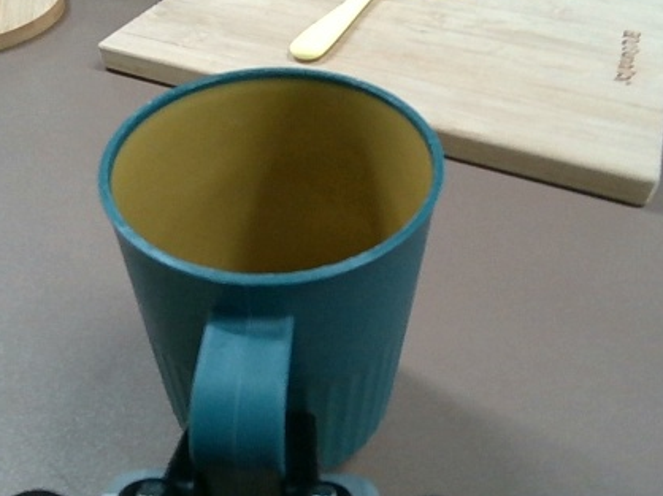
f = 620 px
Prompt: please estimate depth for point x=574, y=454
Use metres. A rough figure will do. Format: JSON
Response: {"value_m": 0.21}

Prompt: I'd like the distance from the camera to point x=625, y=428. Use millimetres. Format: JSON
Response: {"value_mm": 222}

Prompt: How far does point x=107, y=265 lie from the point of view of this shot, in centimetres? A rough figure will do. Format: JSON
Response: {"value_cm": 27}

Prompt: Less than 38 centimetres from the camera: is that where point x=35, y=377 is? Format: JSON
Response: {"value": true}

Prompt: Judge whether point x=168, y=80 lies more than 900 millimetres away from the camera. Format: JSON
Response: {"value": false}

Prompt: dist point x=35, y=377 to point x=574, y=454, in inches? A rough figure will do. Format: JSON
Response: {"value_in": 8}

